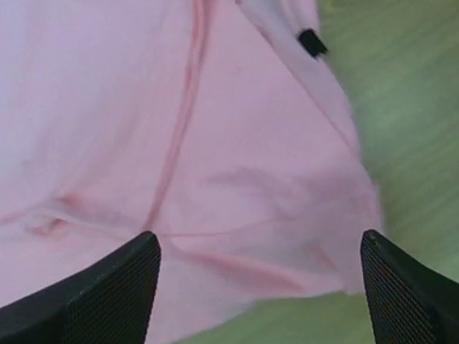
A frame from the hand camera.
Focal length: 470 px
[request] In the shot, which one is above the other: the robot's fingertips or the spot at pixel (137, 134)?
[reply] the spot at pixel (137, 134)
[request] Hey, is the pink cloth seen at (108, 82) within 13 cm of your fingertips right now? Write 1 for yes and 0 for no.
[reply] 0
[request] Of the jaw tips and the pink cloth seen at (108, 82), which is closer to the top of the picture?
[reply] the pink cloth seen at (108, 82)
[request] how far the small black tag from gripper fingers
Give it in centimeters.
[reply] roughly 15.0 cm
